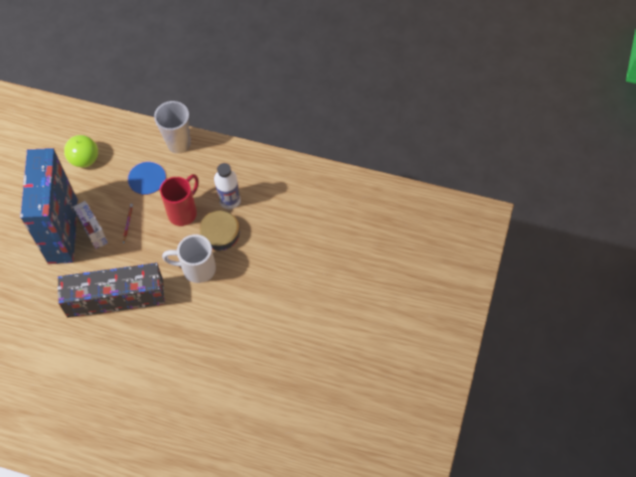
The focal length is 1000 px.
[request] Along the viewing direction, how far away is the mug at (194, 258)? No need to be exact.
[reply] Approximately 2.2 m
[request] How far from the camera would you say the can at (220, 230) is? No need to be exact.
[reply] Approximately 2.2 m
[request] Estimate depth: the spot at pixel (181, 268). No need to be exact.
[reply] Approximately 2.2 m
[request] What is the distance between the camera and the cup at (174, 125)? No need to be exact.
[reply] Approximately 2.3 m
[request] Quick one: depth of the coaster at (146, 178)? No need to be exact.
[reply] Approximately 2.3 m
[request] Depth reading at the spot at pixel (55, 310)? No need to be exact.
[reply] Approximately 2.1 m
